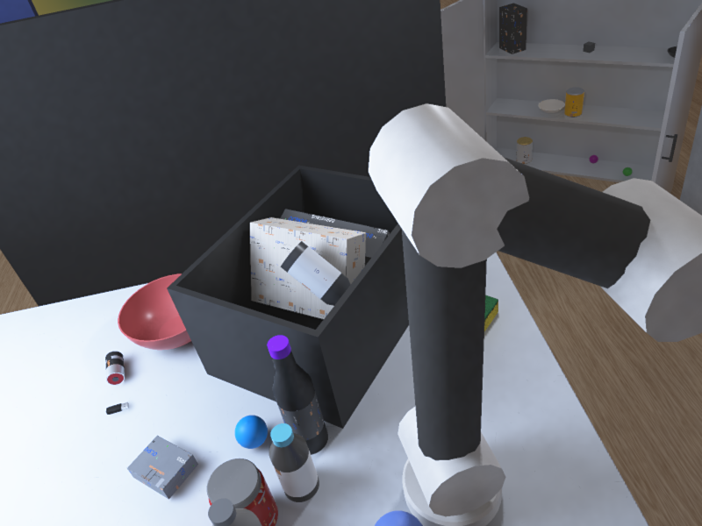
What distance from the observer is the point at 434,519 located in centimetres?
80.3

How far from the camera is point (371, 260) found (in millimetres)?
953

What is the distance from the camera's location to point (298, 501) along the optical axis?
88.7cm

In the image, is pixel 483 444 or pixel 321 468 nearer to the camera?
pixel 483 444

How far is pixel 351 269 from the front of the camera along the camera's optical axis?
39.89 inches

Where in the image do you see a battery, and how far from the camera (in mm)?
(114, 367), 1124 mm

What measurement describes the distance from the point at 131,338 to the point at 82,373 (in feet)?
0.484

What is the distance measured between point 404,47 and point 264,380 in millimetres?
830

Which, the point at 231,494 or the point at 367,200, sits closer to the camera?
the point at 231,494

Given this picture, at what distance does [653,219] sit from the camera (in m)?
0.519

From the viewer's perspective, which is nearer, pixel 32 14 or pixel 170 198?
pixel 170 198

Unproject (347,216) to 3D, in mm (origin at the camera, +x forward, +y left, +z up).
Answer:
(1238, 8, 96)

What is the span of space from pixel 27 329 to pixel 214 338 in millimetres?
562

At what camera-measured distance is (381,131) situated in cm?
55.6

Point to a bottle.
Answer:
[316,273]

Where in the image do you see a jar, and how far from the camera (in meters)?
(243, 489), 0.801 meters

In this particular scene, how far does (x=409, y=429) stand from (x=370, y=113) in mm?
880

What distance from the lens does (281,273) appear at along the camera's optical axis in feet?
3.538

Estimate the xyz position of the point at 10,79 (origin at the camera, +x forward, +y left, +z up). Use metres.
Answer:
(1.290, 0.740, 0.399)

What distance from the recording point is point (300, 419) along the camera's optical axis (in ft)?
2.922
